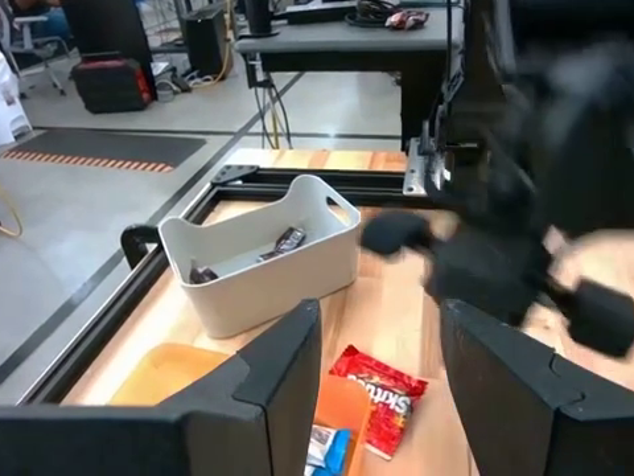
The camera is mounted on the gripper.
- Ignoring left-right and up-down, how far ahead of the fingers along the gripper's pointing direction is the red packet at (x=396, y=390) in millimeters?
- 208 millimeters
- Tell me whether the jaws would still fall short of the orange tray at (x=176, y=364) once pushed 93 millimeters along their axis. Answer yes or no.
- Yes
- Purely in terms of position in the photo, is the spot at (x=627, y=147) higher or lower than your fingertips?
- Higher
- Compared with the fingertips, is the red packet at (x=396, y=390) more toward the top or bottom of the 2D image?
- Bottom
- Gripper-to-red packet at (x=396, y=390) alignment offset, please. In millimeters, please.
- 36 millimeters to the right, then 192 millimeters down
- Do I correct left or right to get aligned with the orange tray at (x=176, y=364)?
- Left
